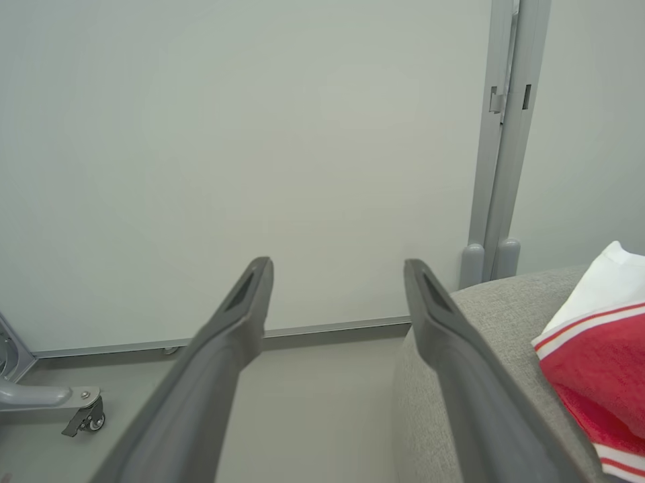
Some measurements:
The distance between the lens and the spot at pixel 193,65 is 44.5 centimetres.
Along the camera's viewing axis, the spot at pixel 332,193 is 54.2 centimetres out.
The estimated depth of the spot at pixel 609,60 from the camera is 44.9 centimetres.
